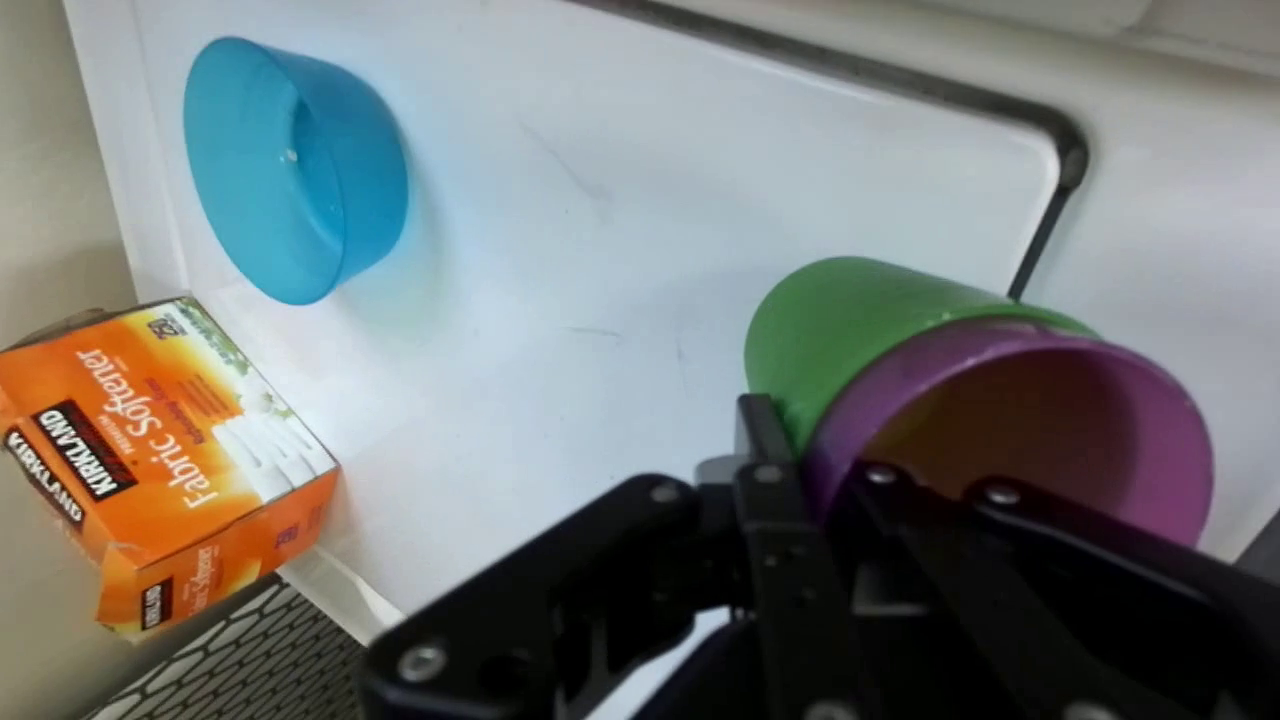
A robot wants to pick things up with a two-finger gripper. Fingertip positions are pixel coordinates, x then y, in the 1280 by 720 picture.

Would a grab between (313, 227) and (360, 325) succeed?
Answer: Yes

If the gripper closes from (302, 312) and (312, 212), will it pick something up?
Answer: Yes

